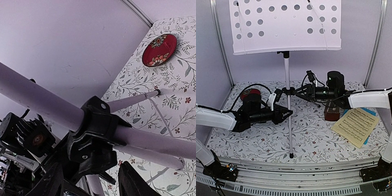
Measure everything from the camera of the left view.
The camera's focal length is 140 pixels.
Prompt: Based on the wrist camera, what up or down move of the end effector aligns it with the black leg hub at pixel column 94, row 136 in mm? Use a full sentence.
Response: The TCP, moving up or down in the tool frame to center on the black leg hub at pixel column 94, row 136, needs to go 23 millimetres up.

Prompt: distance from camera to the black leg hub at pixel column 94, row 136 in mm? Use a full sentence.
Response: Measured from the camera, the black leg hub at pixel column 94, row 136 is 93 millimetres away.

